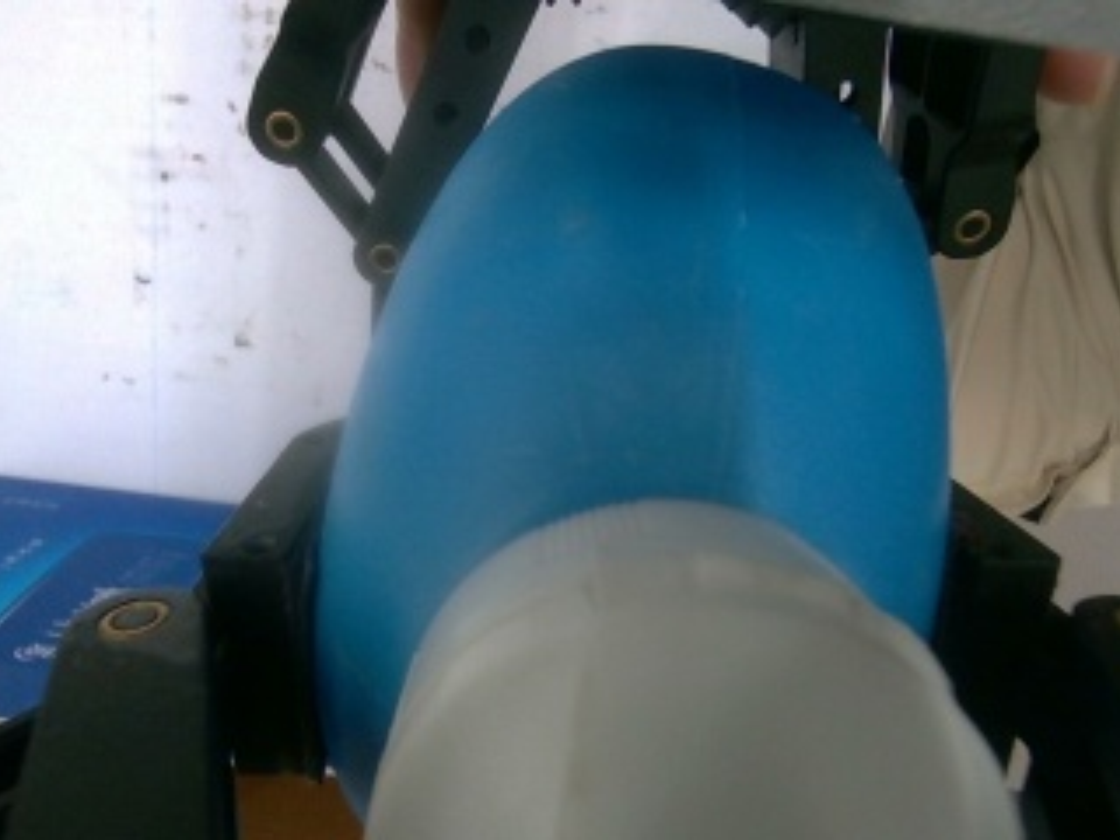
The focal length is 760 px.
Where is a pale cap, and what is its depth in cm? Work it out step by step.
Pixel: (680, 687)
Endpoints: (411, 670), (939, 670)
Size in pixels = 939 − 411 = 528 px
Actual size ≈ 3.9 cm
Depth = focal length × actual size / size in pixels = 760 × 3.9 / 528 = 5.6 cm
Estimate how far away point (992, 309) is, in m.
0.414
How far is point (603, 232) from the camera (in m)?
0.074
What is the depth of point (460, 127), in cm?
14.4
